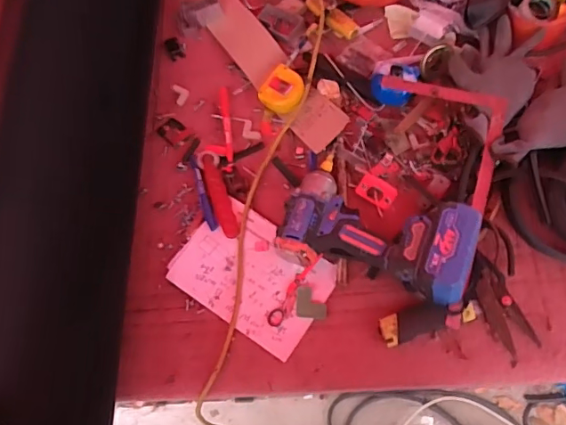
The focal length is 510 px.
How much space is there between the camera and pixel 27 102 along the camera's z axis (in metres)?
0.651

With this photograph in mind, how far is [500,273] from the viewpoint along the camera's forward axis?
0.677 metres

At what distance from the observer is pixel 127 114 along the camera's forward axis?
0.728m

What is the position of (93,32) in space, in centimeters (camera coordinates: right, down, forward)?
(-25.9, -24.6, 70.3)

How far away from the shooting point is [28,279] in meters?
0.607

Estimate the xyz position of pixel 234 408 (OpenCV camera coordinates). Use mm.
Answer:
(-126, 511, 1337)

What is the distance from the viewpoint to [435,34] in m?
0.796

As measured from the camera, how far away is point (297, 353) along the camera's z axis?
0.681m

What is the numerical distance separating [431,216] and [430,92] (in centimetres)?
20.8

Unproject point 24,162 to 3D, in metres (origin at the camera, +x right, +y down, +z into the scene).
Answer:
(-0.319, -0.061, 0.635)

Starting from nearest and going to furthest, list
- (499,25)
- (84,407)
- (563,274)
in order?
(84,407), (563,274), (499,25)

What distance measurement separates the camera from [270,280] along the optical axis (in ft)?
2.372

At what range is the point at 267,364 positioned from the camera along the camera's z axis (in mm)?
681

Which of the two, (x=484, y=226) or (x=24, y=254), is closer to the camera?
(x=24, y=254)

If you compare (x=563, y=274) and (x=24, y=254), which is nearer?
(x=24, y=254)

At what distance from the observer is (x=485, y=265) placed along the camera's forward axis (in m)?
0.683

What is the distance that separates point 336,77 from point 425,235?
0.311 meters

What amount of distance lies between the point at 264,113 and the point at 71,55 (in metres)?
0.288

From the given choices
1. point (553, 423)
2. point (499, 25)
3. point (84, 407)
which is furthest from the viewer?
point (553, 423)

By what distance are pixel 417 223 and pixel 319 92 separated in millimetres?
283

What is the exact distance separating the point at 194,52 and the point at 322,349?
0.532 m

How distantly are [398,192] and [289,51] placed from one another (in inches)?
11.41
